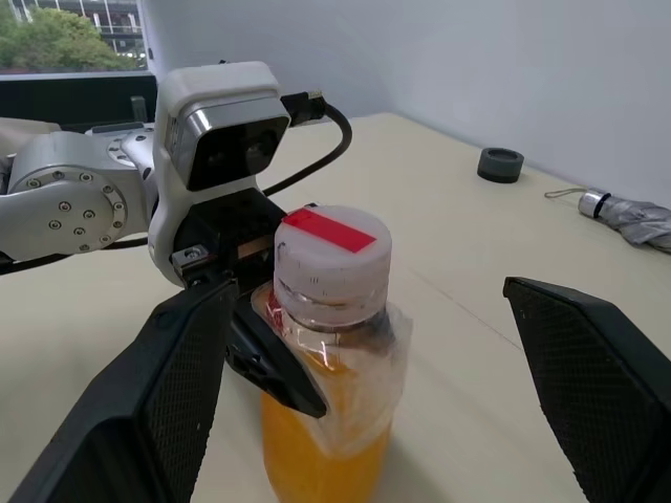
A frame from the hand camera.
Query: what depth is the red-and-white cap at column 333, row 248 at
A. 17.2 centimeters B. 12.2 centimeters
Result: B
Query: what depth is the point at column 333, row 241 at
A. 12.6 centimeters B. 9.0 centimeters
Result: A
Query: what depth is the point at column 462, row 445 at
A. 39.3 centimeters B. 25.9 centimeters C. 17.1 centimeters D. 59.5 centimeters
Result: B
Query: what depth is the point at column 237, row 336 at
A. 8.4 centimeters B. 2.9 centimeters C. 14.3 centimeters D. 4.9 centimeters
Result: C
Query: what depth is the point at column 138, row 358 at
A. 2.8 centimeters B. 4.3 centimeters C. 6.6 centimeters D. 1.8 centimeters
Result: C
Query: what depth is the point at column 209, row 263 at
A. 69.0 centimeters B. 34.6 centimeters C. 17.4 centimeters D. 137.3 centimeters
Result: C
